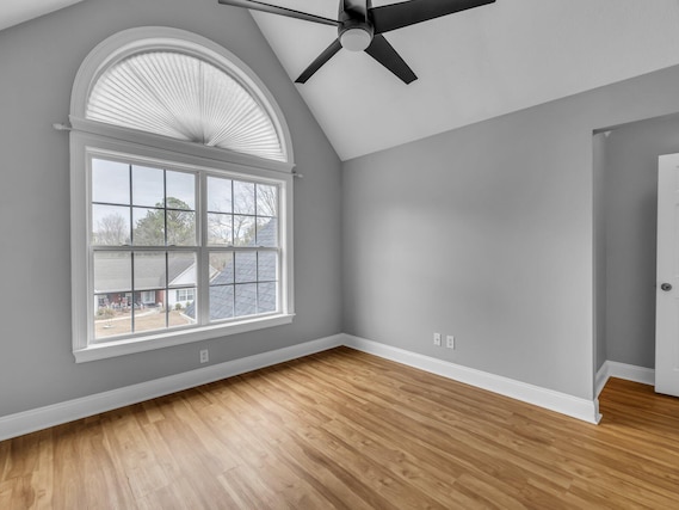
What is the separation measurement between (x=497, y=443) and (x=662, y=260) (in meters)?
2.26

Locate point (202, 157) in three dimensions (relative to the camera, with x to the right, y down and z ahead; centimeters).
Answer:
(-135, -96, 308)

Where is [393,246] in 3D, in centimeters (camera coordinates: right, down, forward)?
(64, -10, 367)

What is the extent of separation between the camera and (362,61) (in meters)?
3.04

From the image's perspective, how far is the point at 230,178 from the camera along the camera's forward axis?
3.35 metres

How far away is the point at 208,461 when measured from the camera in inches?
76.3

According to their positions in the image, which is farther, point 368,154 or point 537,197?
point 368,154

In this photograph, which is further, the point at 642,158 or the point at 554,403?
the point at 642,158

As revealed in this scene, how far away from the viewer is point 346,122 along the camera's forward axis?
146 inches

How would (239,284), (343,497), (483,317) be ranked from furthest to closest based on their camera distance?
(239,284)
(483,317)
(343,497)

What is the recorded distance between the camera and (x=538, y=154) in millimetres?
2530

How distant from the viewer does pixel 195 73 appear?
3.08 meters

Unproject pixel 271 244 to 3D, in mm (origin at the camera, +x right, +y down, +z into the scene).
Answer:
(-808, -130, 3718)

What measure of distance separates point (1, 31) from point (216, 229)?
1966mm

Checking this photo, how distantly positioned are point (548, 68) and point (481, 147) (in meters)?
0.74

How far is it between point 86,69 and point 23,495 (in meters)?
2.83

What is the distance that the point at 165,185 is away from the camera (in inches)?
116

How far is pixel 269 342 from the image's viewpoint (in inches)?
140

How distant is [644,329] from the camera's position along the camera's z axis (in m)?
2.93

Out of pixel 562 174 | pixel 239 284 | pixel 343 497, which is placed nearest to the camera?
pixel 343 497

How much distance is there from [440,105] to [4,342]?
12.9 ft

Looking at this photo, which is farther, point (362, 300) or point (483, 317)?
point (362, 300)

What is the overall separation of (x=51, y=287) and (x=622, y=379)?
16.7ft
